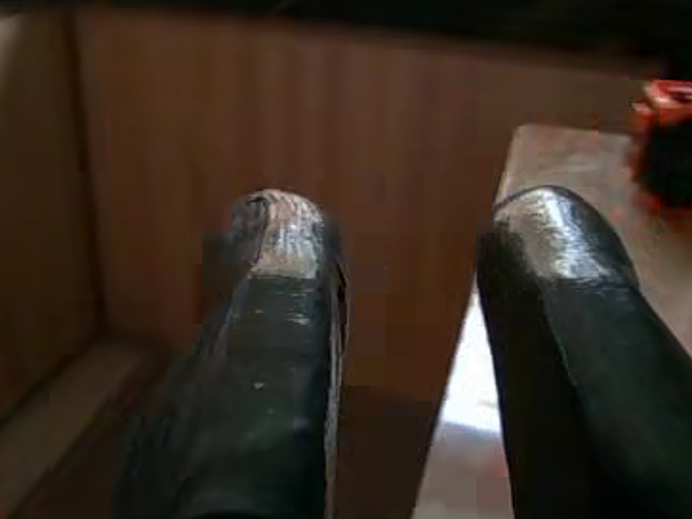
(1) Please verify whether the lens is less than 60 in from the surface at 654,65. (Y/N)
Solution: Y
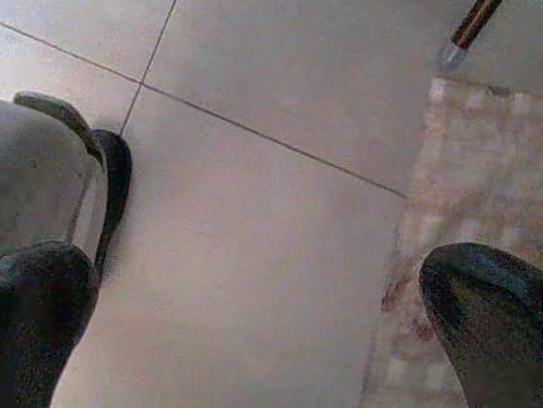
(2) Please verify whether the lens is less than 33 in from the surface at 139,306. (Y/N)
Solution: Y
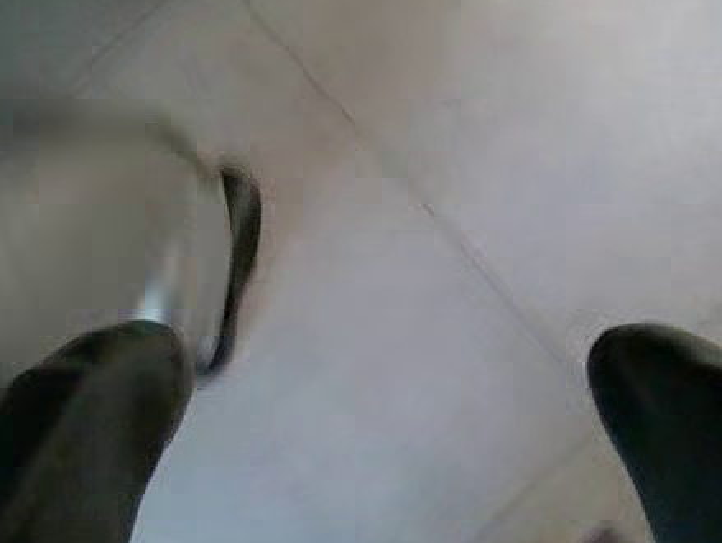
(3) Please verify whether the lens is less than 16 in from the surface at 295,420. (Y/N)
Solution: N
